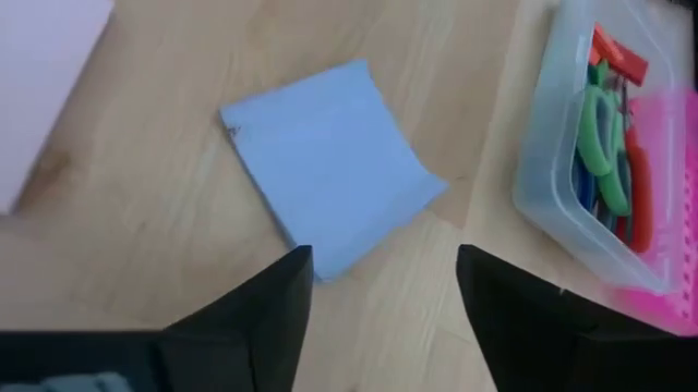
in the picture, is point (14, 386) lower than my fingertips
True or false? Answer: True.
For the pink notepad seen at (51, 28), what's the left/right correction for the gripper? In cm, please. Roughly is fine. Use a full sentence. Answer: Compared with the fingertips, the pink notepad seen at (51, 28) sits off to the side by 10 cm to the left.
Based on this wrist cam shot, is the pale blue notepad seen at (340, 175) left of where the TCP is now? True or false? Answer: true
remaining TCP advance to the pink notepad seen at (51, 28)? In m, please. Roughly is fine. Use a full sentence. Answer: The forward distance from the fingertips along the approach axis to the pink notepad seen at (51, 28) is 0.02 m.
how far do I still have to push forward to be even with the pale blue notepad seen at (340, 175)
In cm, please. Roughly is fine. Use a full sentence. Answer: Moving straight along its axis, the tool tip reaches the level of the pale blue notepad seen at (340, 175) after 5 cm.
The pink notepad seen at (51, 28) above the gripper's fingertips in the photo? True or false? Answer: True.
